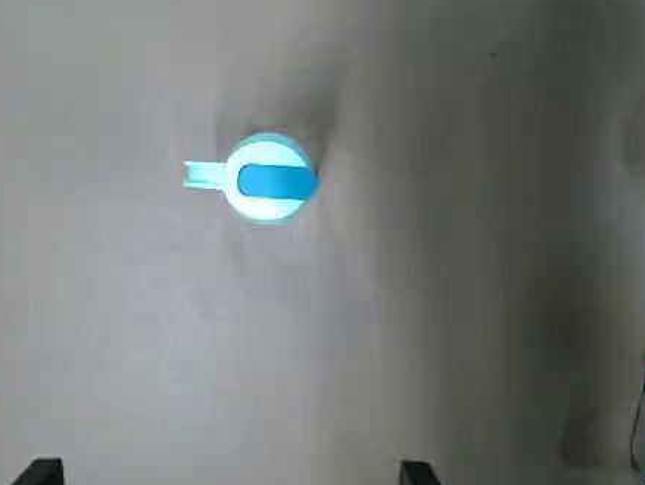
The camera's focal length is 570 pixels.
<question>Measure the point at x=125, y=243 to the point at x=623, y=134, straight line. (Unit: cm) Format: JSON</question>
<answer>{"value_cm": 51}</answer>
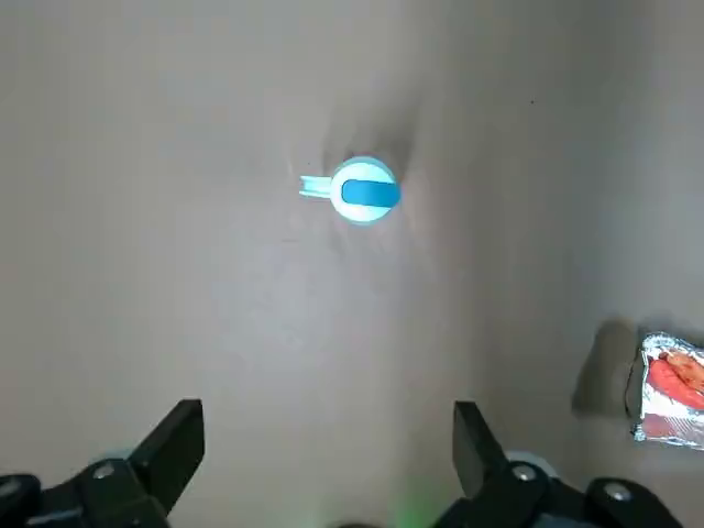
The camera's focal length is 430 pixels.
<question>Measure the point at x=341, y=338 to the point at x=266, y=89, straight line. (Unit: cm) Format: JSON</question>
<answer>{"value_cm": 36}</answer>
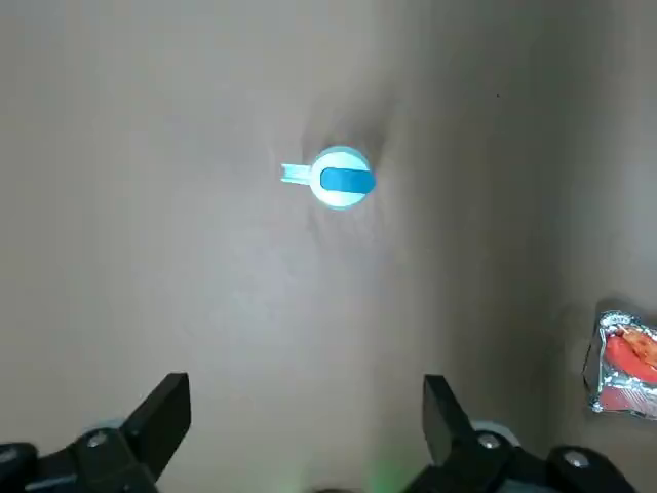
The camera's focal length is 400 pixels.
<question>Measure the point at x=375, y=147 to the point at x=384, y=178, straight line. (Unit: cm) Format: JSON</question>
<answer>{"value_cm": 5}</answer>
